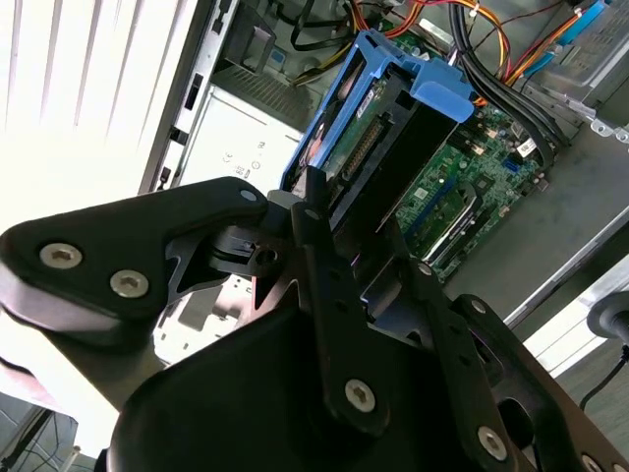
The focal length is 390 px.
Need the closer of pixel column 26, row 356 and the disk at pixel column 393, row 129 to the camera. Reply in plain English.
Going with pixel column 26, row 356.
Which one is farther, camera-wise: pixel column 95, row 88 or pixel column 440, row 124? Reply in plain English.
That's pixel column 95, row 88.
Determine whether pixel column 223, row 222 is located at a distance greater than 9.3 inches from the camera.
No.
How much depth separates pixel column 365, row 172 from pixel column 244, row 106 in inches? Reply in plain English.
About 5.9 inches further away.
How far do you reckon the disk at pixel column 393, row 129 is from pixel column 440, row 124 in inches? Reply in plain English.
I'd say 0.6 inches.
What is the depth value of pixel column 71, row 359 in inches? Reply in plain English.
Its depth is about 2.5 inches.
